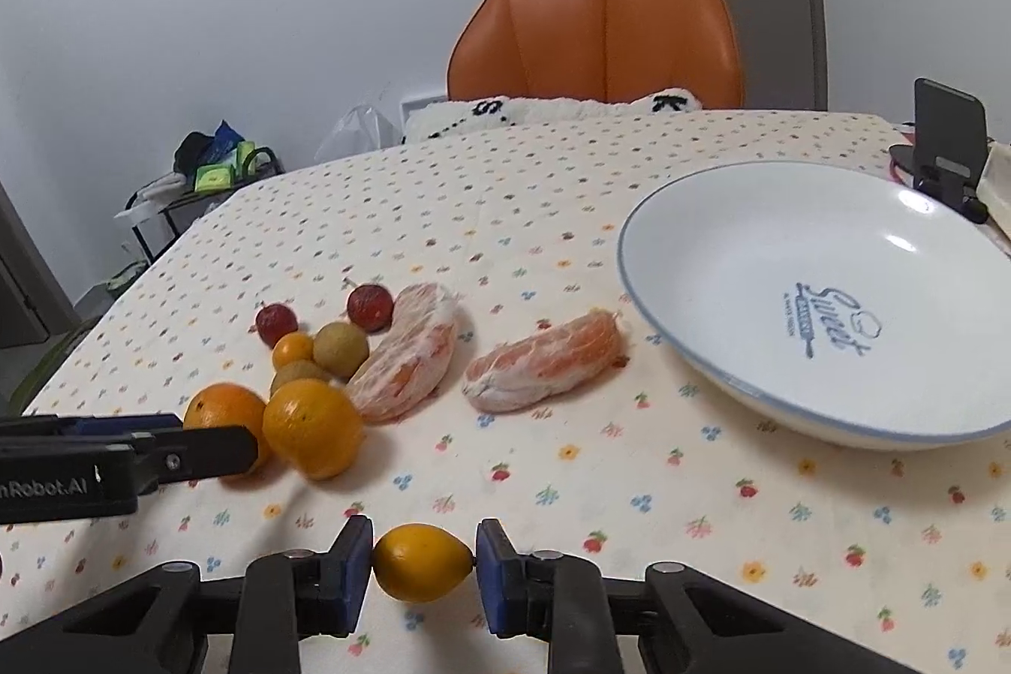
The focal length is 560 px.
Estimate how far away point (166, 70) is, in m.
1.626
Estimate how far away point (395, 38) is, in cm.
146.8
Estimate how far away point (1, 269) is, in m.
2.149
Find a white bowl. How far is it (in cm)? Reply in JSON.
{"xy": [843, 305], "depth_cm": 20.3}
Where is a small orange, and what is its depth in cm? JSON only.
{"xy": [313, 426], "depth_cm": 20.2}
